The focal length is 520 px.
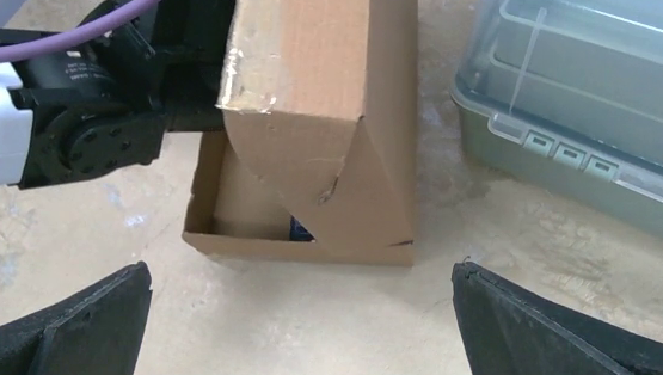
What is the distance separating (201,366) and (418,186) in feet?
0.780

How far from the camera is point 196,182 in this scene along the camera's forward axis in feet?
1.428

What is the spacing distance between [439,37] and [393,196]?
271 millimetres

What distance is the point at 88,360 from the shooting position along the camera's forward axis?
0.104 m

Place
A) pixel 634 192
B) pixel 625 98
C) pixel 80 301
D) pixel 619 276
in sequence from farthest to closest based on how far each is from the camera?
pixel 619 276 > pixel 634 192 > pixel 625 98 > pixel 80 301

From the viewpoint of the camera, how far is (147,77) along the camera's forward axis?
27.4 centimetres

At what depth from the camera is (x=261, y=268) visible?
1.484ft

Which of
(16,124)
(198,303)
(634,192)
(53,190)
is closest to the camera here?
(16,124)

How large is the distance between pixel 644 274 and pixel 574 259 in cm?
5.0

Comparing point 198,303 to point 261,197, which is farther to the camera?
point 261,197

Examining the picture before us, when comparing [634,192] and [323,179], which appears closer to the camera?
[323,179]

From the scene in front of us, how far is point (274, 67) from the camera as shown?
0.225 meters

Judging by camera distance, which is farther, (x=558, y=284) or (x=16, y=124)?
(x=558, y=284)

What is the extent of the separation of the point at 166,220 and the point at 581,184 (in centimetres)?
35.4

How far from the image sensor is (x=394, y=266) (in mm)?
436

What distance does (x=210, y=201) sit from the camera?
46.3cm

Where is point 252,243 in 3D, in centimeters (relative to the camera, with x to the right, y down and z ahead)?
(-6.4, 4.4, 41.4)

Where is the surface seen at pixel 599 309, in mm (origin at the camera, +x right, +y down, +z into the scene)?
(201, 92, 402)

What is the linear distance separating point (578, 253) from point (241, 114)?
1.047 feet

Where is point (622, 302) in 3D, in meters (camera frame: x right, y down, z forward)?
(0.219, 0.087, 0.401)

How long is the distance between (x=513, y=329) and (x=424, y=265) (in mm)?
330

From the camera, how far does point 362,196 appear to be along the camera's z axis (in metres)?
0.300

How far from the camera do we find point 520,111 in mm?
346
